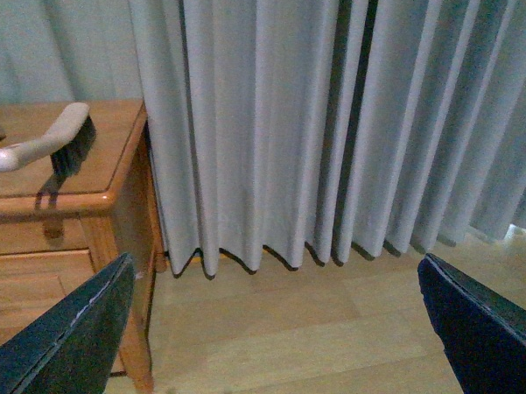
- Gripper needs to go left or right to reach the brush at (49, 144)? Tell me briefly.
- From what I can see, left.
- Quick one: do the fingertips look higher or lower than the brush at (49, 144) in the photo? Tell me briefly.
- The fingertips are lower in the photo.
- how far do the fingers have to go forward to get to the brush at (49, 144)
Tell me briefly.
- Close to 30.9 cm.
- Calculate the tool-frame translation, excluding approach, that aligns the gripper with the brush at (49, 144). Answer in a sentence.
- Move 24.6 cm to the left and 9.4 cm down.
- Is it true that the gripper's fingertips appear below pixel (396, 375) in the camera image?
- No.
